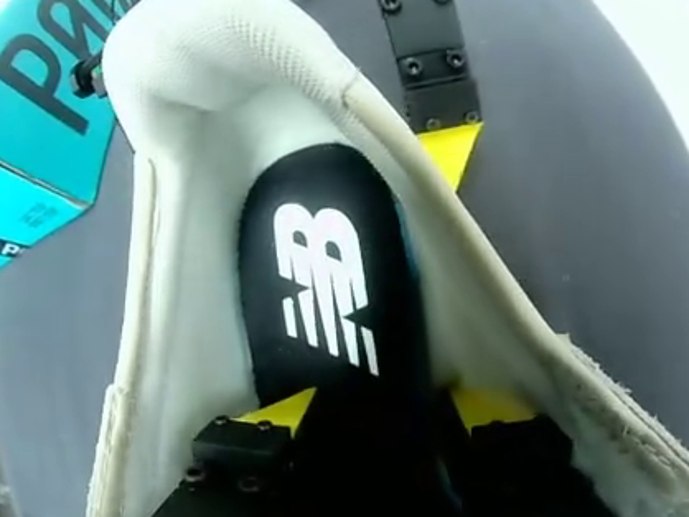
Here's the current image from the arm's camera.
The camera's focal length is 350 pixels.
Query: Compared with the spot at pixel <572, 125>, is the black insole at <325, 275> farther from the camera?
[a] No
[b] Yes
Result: [a]
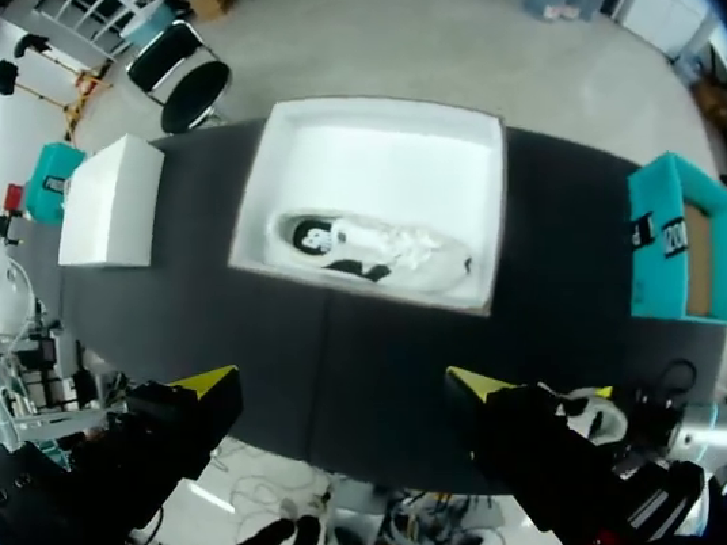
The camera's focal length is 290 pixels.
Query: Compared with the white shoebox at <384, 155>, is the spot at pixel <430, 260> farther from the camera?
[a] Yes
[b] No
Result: [b]
